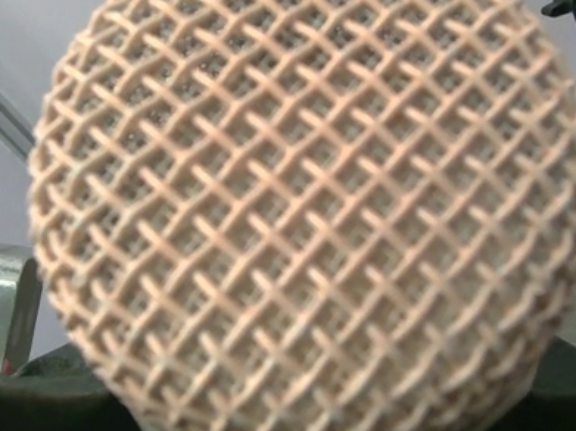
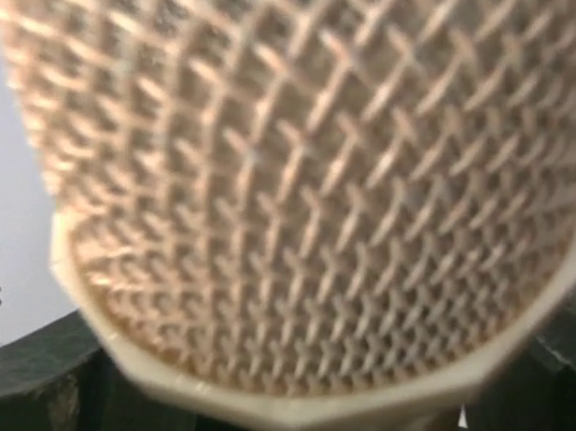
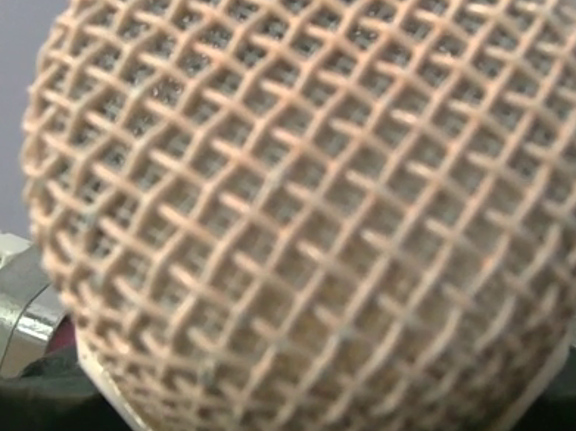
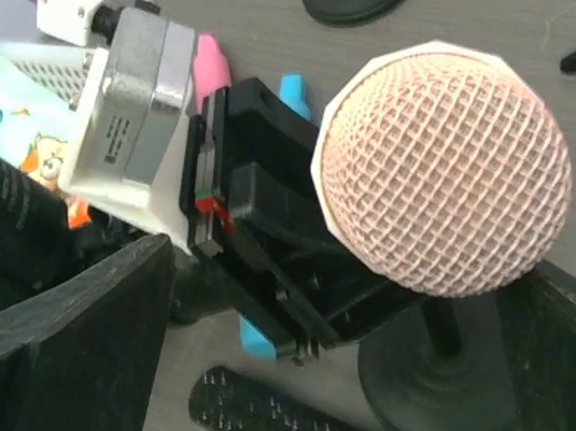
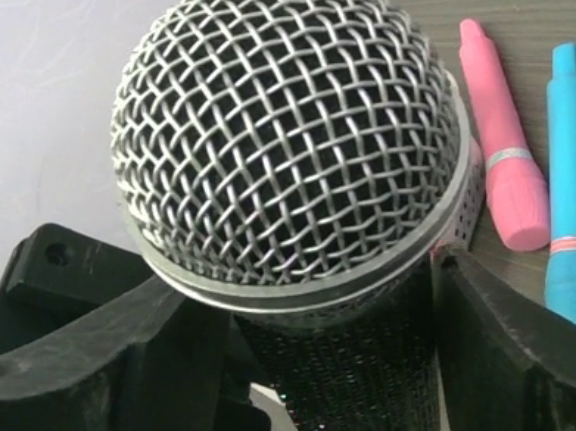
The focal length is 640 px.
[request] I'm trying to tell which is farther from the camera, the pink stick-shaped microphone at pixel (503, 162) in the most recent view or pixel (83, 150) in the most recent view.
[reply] Pixel (83, 150) in the most recent view
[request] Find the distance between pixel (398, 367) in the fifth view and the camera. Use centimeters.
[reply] 11.8 cm
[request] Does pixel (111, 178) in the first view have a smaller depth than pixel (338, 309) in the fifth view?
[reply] Yes
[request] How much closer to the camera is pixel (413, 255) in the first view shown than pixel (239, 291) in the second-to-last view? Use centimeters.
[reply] 18.0 cm
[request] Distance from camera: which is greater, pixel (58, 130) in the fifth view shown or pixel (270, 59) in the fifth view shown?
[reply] Pixel (58, 130) in the fifth view shown
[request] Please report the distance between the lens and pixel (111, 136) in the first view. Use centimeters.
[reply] 6.5 cm
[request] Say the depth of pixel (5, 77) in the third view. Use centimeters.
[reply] 74.8 cm
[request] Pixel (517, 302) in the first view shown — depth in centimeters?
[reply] 5.9 cm
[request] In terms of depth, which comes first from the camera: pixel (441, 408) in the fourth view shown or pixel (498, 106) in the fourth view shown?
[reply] Pixel (498, 106) in the fourth view shown
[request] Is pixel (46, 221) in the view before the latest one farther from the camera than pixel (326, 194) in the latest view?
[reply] Yes
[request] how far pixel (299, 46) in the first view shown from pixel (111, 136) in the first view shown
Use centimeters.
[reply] 2.1 cm
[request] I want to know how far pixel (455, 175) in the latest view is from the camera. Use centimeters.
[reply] 8.9 cm
